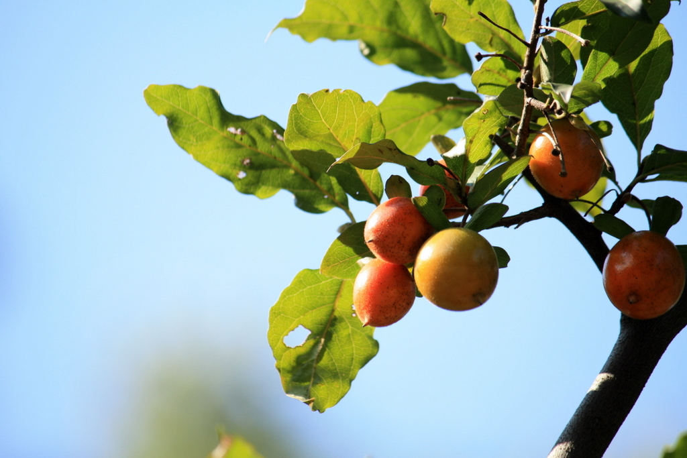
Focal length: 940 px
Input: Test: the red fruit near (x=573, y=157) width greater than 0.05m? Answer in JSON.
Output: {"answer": false}
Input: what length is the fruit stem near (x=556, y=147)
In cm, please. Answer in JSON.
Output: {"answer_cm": 1.8}
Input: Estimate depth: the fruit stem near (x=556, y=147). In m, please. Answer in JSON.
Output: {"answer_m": 0.255}
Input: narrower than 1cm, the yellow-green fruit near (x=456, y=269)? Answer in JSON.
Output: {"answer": false}
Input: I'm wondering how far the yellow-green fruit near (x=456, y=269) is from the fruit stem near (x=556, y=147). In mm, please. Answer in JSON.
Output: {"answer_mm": 48}
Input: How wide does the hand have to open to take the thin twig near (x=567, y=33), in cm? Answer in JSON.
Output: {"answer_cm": 0.1}
